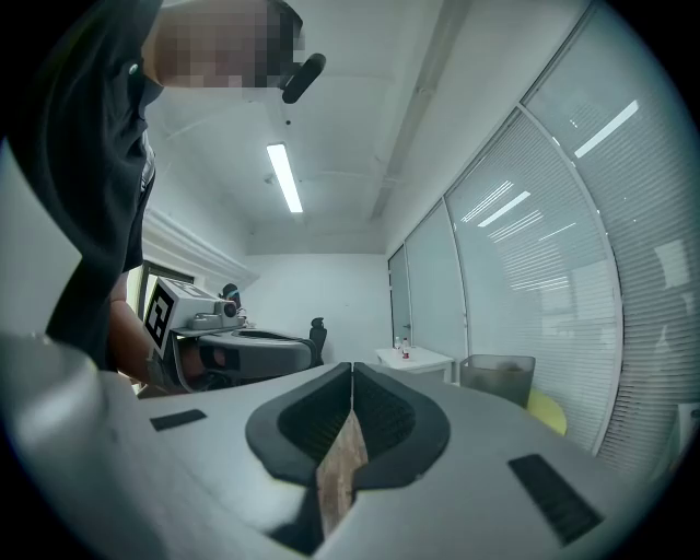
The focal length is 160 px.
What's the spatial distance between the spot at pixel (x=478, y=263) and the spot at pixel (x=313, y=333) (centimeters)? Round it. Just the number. 254
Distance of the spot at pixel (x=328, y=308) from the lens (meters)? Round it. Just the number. 3.20
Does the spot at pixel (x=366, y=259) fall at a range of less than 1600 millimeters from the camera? no
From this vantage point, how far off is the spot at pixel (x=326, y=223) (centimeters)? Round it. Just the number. 368
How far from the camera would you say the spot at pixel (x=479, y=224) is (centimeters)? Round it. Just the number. 108
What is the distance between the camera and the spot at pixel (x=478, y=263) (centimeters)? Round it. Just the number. 112
